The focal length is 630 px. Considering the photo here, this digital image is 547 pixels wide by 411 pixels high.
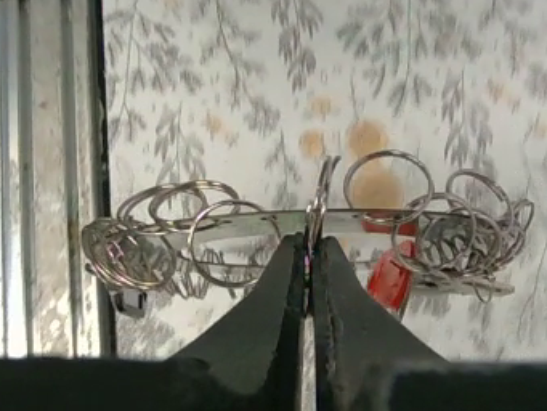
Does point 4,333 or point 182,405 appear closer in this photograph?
point 182,405

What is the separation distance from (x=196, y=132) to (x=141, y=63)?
2.50 inches

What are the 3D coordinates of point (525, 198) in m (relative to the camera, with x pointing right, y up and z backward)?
(0.175, 0.005, -0.426)

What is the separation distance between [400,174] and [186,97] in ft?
0.52

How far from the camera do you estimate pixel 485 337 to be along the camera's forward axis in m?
0.42

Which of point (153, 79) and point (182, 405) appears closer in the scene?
point (182, 405)

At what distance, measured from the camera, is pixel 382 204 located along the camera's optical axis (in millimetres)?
429

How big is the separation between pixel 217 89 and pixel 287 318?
0.36 metres

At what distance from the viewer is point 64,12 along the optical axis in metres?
0.45

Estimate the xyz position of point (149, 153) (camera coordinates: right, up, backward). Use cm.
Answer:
(-8.4, 3.6, -43.6)

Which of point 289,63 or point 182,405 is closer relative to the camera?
point 182,405

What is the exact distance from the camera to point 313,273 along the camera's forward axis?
4.69 inches

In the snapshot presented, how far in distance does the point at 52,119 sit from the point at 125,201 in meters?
0.08

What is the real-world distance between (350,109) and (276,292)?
1.133 ft

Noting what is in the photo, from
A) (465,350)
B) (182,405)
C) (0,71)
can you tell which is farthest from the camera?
(0,71)

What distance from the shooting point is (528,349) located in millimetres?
415

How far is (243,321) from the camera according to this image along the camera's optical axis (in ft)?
0.30

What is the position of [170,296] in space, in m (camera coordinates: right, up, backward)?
(-0.067, -0.059, -0.424)

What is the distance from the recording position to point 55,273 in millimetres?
429

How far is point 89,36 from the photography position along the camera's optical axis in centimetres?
44.7

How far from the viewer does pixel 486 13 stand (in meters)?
0.44

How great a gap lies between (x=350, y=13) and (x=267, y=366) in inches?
15.97

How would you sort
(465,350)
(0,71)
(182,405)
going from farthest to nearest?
(0,71) > (465,350) > (182,405)
